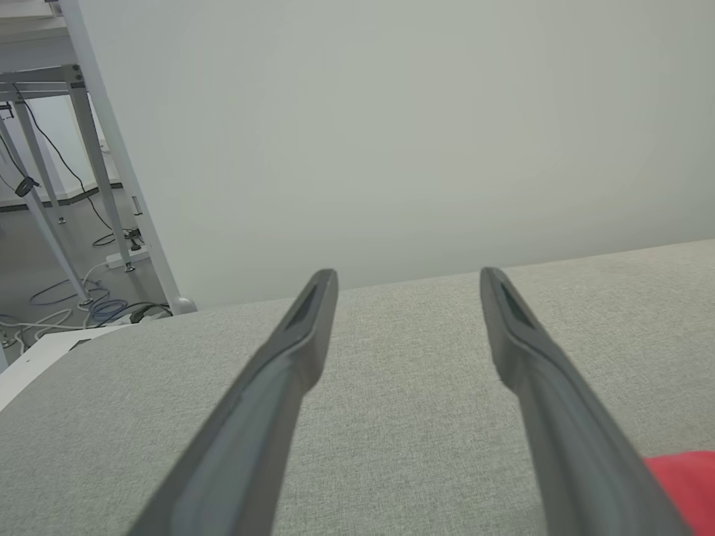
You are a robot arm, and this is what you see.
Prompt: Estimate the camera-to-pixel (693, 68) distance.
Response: Roughly 21 inches.

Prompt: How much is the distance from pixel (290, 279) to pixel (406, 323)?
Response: It's about 16 inches.

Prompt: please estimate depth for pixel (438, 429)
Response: Pixel (438, 429) sits about 11 inches away.

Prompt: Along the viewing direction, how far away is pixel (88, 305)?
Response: 54 inches from the camera.

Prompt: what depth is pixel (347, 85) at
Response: 23 inches, roughly.

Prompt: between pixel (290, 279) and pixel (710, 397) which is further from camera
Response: It would be pixel (290, 279).

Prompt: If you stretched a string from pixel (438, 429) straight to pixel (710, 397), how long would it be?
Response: 9 inches

